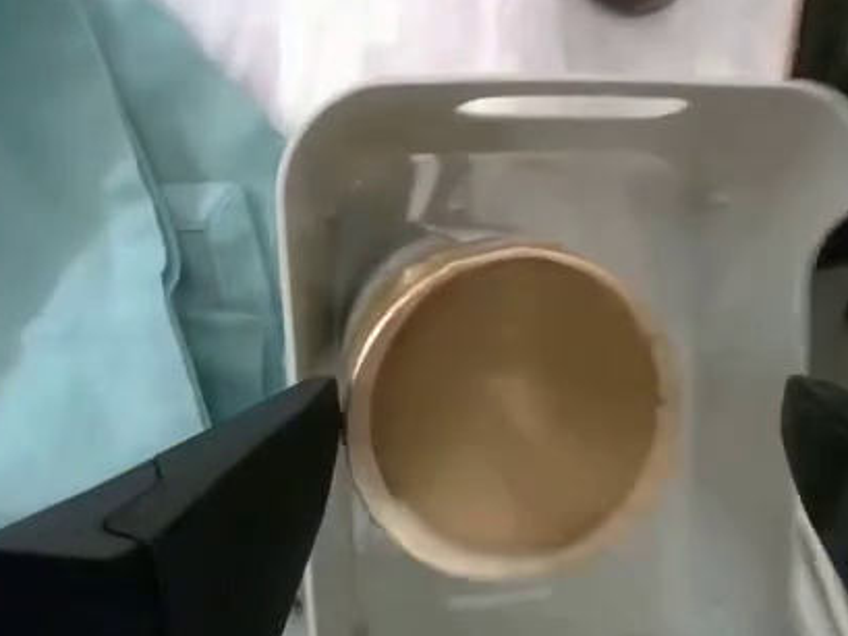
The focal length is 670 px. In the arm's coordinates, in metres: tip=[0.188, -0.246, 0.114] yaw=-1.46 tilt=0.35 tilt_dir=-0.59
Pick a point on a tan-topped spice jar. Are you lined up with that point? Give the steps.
Tan-topped spice jar: at (502, 402)
Going straight down, the gripper lands at: (546, 393)
Offset right in the image: about -0.008 m
Offset up in the image: about -0.001 m
Image right, in the arm's axes = (cos(yaw), sin(yaw)) = (cos(-1.46), sin(-1.46)) = (0.111, -0.994)
Image up, in the arm's axes = (-sin(yaw), cos(yaw)) = (0.994, 0.111)
Move = offset right * image right + offset up * image up = -0.008 * (0.111, -0.994) + (-0.001) * (0.994, 0.111) = (-0.002, 0.008) m
Target = tip + move = (0.188, -0.246) + (-0.002, 0.008) = (0.186, -0.238) m
Length of the move = sqrt((-0.002)^2 + 0.008^2) = 0.008 m
Lined up (within 0.02 m)? 0.008 < 0.02, so yes
